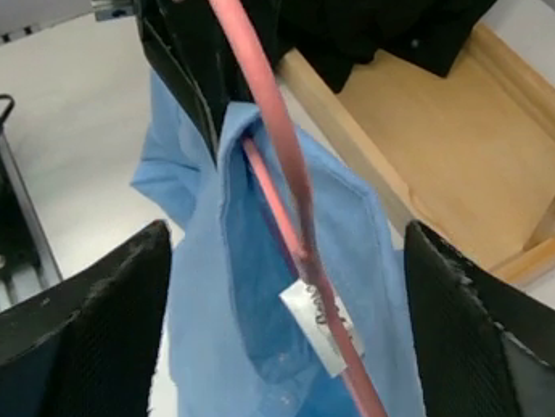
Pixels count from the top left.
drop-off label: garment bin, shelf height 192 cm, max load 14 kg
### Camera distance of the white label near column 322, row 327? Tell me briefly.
It's 0.203 meters away.

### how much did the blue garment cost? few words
Can't tell from the photo.

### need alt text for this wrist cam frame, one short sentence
A blue garment with pink trim and a white tag hangs between two dark gripper fingers, with a wooden tray behind it.

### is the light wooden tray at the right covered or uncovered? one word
Uncovered

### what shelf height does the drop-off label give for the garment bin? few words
192 cm

